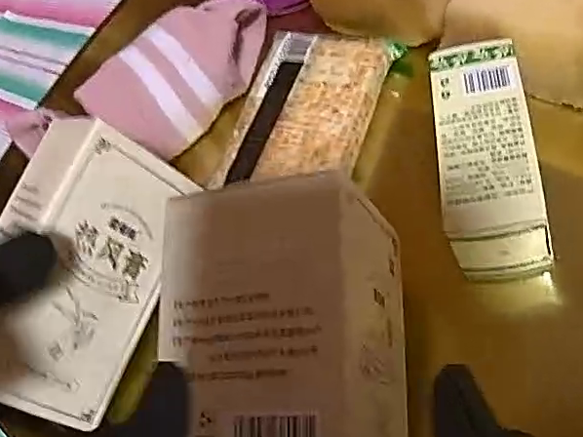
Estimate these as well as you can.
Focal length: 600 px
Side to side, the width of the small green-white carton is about 2.9 cm.
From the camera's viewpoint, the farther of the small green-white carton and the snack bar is the snack bar.
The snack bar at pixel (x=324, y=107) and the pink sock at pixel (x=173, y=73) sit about 6.5 cm from each other.
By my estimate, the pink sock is 23.3 cm from the camera.
